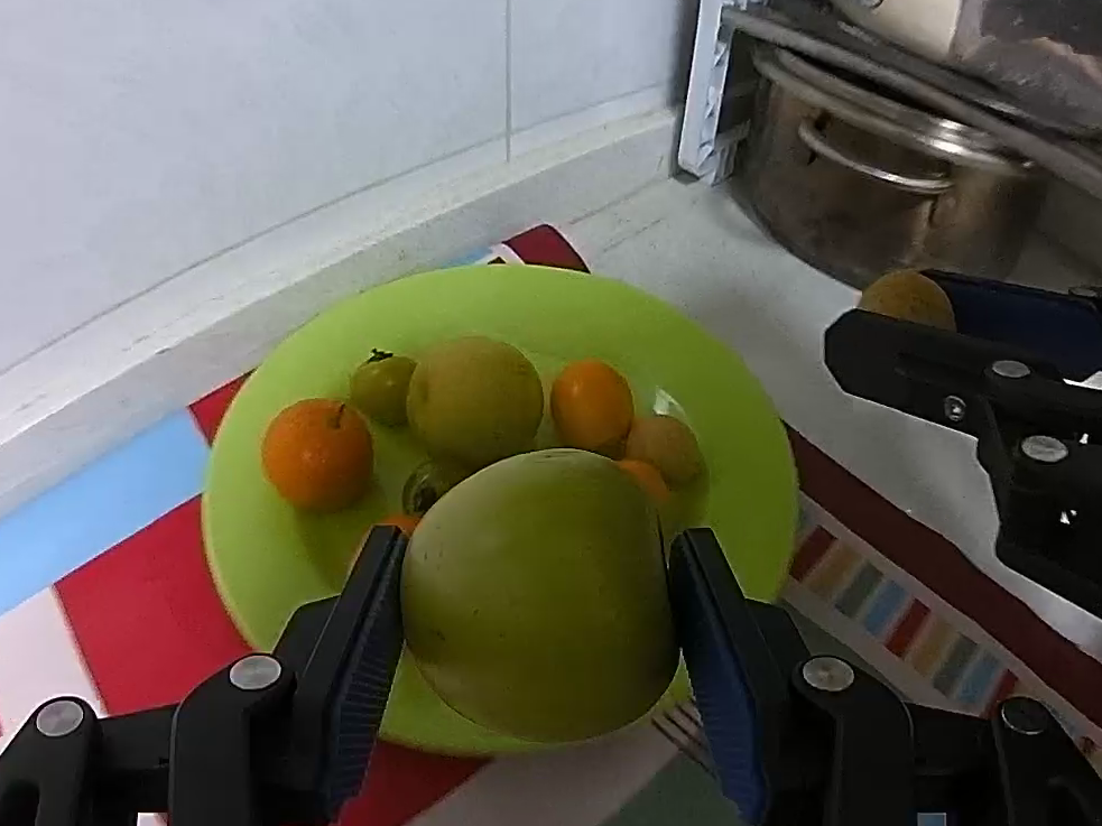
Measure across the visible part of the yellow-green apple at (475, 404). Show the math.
Actual span ≈ 4.9 cm
Edge pixels: (406, 404), (544, 404)
Span in pixels = 544 - 406 = 138 px
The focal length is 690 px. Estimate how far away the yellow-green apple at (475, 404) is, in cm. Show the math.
Distance from the camera = focal length * actual span / span in pixels = 690 * 4.9 / 138 = 24.5 cm
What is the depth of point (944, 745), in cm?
6.2
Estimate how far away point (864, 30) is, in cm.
30.8
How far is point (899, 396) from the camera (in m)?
0.12
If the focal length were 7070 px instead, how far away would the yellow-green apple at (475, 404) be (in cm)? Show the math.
Distance from the camera = focal length * actual span / span in pixels = 7070 * 4.9 / 138 = 251.0 cm
